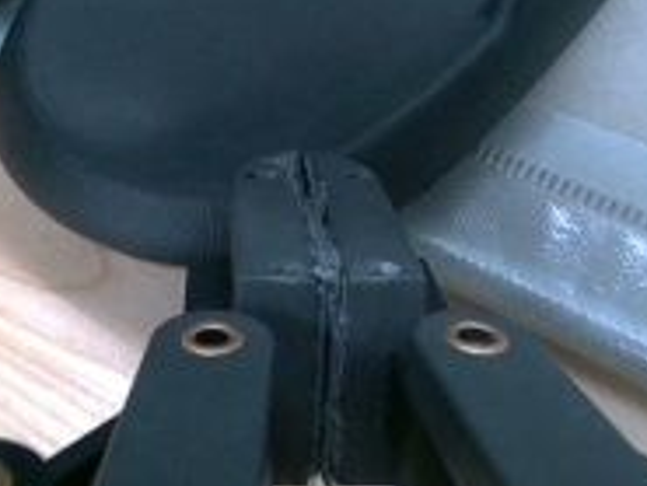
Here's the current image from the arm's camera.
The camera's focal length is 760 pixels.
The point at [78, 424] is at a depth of 14cm.
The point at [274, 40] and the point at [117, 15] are 4cm apart.
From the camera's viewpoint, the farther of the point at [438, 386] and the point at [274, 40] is the point at [274, 40].
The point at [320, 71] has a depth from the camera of 13cm.
